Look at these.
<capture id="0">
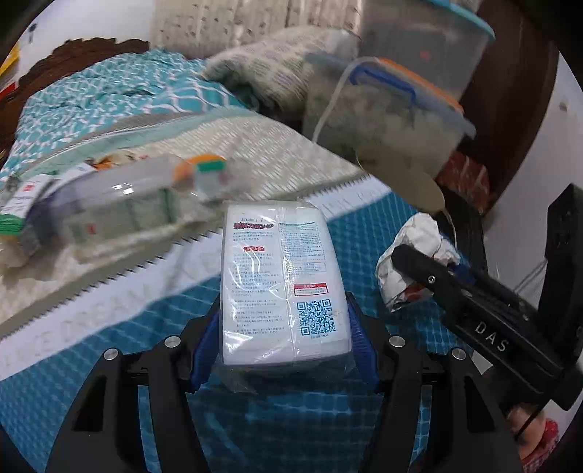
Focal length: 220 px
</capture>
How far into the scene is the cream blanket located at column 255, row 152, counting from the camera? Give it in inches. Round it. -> around 13 inches
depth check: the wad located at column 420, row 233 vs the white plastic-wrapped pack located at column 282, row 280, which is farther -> the wad
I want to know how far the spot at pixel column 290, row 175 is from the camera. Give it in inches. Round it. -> around 12 inches
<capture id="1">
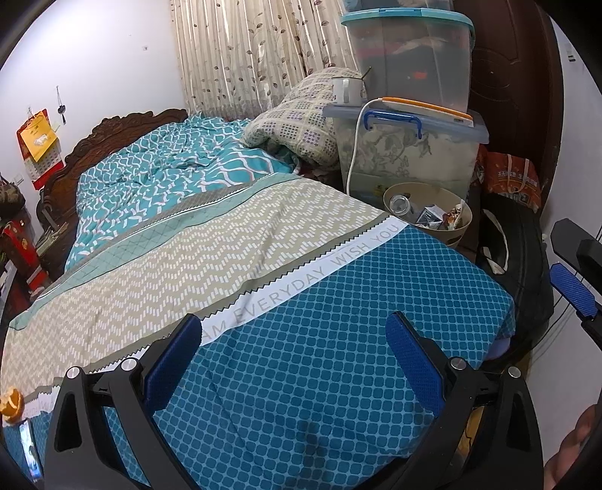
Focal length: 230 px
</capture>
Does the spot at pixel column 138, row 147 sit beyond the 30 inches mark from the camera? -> yep
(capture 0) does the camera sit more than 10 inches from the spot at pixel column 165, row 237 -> nope
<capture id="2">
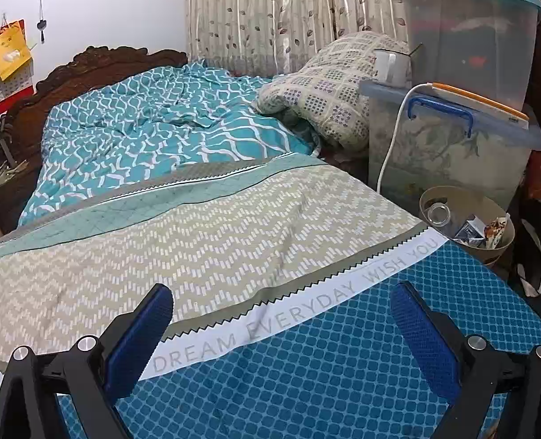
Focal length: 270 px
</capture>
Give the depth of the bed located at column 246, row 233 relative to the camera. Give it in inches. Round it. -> around 17 inches
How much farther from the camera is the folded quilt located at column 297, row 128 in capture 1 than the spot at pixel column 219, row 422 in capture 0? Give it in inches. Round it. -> 22 inches
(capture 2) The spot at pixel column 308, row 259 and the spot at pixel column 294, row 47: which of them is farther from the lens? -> the spot at pixel column 294, row 47
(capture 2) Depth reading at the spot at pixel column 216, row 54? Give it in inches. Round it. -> around 75 inches
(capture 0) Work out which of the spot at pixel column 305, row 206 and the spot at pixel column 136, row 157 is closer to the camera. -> the spot at pixel column 305, row 206
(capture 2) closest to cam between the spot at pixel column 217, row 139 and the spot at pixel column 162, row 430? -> the spot at pixel column 162, row 430
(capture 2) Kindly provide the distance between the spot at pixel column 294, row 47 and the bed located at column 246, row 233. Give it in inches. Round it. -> around 57 inches
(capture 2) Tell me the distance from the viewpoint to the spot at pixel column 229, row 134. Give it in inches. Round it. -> around 32 inches
